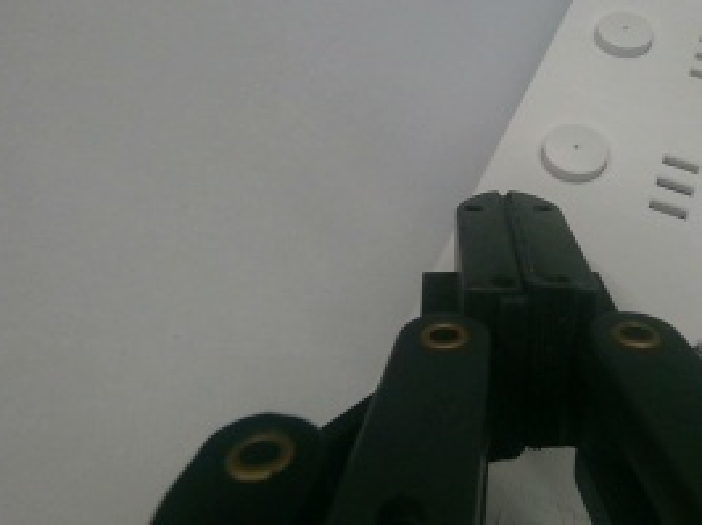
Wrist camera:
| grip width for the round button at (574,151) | 1.5 centimeters |
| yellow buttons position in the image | yellow buttons not visible |
